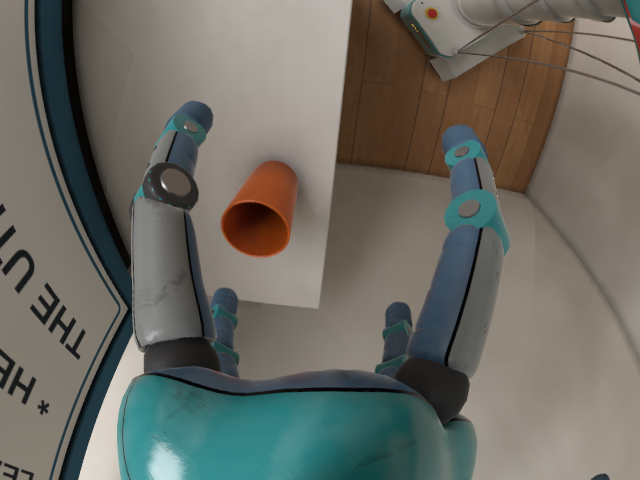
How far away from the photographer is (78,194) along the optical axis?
25.1cm

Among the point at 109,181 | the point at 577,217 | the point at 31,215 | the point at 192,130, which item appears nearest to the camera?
the point at 192,130

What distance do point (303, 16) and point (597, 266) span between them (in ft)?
4.325

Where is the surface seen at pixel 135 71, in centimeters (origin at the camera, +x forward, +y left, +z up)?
(20.8, 19.8, 18.1)

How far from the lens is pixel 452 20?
633 millimetres

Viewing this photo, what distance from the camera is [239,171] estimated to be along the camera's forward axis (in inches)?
11.27

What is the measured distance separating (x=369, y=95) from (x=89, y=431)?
4.389 ft

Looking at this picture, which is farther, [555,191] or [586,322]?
[555,191]

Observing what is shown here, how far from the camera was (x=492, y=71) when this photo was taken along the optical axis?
89.7 cm

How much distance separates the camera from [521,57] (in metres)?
0.819

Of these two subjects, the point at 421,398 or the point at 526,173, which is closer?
the point at 421,398

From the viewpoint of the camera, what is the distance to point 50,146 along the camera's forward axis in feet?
0.632

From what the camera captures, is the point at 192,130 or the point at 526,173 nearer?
the point at 192,130

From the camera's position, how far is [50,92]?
0.540 ft

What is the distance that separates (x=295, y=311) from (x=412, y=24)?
99.1cm

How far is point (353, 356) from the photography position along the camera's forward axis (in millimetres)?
521

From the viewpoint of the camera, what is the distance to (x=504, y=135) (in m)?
1.080

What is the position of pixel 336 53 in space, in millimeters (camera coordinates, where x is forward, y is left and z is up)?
(205, -15, 166)

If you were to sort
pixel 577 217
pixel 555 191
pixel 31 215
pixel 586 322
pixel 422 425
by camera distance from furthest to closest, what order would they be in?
pixel 555 191 → pixel 577 217 → pixel 586 322 → pixel 31 215 → pixel 422 425

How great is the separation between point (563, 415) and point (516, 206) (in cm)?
104.4

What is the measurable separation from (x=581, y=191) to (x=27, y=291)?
5.459 feet

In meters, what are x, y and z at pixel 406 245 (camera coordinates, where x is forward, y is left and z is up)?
(0.815, -0.266, -0.017)

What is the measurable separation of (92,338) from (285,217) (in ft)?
1.161
